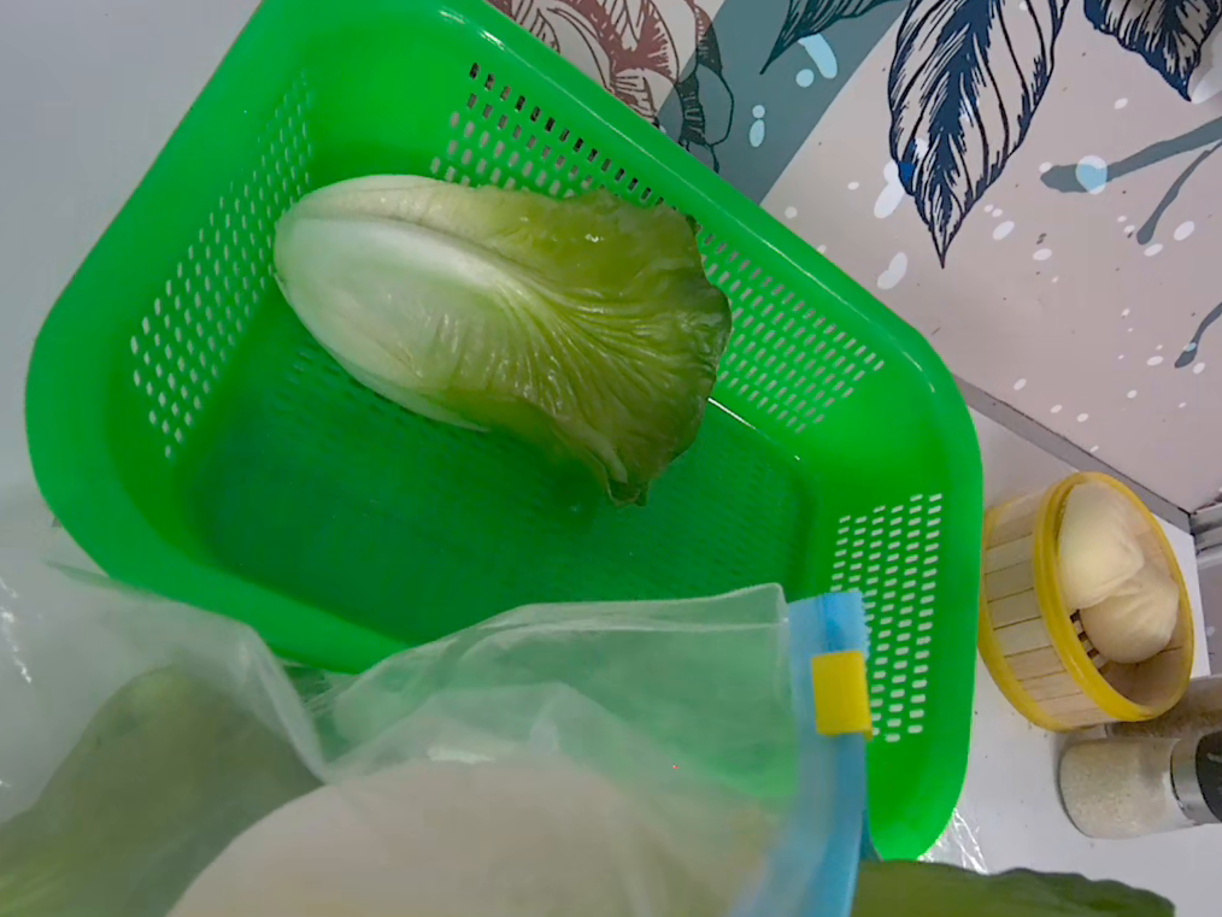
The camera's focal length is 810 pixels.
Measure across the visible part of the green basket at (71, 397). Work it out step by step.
Physical size ~ 38.1 cm
Edges: (123, 207), (976, 601)
Size in pixels = sqrt((976 - 123)**2 + (601 - 207)**2) = 940 px
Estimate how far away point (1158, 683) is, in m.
0.564
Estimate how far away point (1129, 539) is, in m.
0.519
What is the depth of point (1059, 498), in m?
0.537
